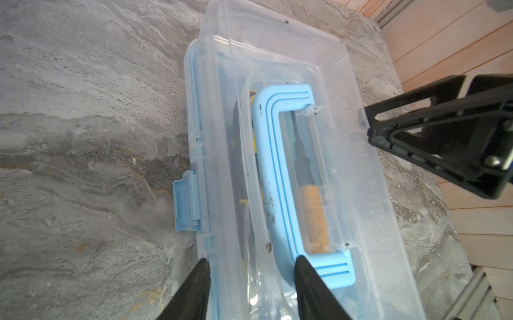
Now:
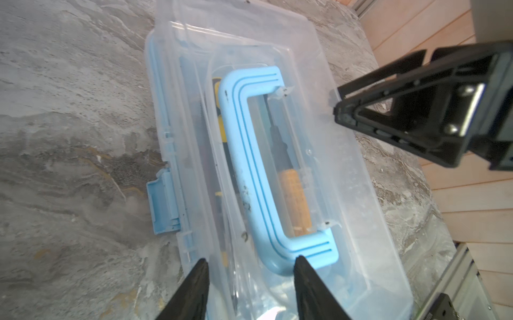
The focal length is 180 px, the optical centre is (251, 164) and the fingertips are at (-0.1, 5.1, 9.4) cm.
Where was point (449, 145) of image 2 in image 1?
[490, 177]
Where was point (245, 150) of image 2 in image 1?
[274, 163]
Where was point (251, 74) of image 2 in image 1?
[285, 91]
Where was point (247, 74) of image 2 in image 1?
[280, 90]
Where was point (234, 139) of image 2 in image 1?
[265, 152]
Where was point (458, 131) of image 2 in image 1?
[501, 165]
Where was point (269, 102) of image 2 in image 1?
[297, 118]
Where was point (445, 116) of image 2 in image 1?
[487, 148]
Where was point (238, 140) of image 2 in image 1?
[268, 153]
